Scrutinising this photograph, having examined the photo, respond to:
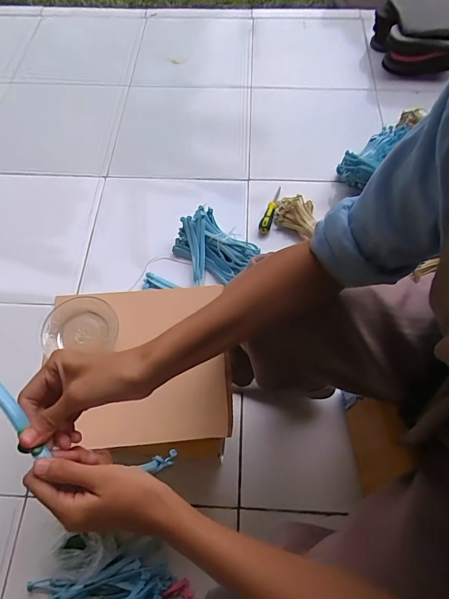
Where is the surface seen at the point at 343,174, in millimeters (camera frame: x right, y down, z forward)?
(287, -300, 918)

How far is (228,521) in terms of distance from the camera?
0.689m

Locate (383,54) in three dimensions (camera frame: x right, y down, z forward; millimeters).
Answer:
(496, -766, 1191)

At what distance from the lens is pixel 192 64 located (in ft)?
4.187

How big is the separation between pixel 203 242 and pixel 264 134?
2.462 feet

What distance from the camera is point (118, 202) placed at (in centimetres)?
199.2

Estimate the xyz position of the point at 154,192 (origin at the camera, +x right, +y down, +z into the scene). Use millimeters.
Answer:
(-368, -561, 1996)

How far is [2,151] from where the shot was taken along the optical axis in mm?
1475

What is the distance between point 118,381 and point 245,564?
167mm

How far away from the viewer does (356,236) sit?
332mm

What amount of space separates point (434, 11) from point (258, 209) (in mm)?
756

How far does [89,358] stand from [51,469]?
0.088 metres

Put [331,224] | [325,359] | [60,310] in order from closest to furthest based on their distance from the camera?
[331,224] → [325,359] → [60,310]

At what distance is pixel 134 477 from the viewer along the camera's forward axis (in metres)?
0.305

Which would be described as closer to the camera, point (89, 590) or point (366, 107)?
point (89, 590)

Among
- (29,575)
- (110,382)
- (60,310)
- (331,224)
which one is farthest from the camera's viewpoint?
(29,575)

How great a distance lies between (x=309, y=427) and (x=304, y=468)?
0.073 m

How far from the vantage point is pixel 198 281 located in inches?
34.58

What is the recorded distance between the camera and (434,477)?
0.401 metres

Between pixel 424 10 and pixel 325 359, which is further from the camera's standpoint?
pixel 424 10

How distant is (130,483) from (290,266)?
238mm

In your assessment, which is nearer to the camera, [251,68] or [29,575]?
[29,575]

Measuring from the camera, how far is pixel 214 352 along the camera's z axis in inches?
14.23
